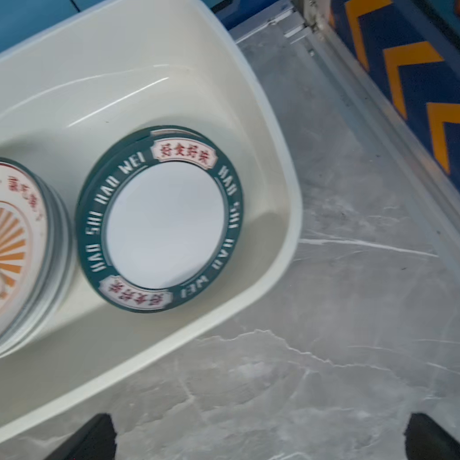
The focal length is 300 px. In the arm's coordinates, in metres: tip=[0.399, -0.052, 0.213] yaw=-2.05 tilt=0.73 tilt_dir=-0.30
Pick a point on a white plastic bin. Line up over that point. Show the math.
White plastic bin: pixel (142, 63)
Spot straight below the gripper: (288, 368)
Offset right in the picture ~ -0.161 m
Offset up in the picture ~ 0.322 m
Picture right, in the arm's axes = (cos(yaw), sin(yaw)) = (cos(-2.05), sin(-2.05)) = (-0.461, -0.887)
Picture up, in the arm's axes = (-sin(yaw), cos(yaw)) = (0.887, -0.461)
Move = offset right * picture right + offset up * picture up = -0.161 * (-0.461, -0.887) + 0.322 * (0.887, -0.461) = (0.360, -0.006) m
Target = tip + move = (0.399, -0.052) + (0.360, -0.006) = (0.759, -0.058) m
Distance to move = sqrt(0.360**2 + (-0.006)**2) = 0.360 m
Lined up to begin with (within 0.02 m)? 0.360 >= 0.02, so no
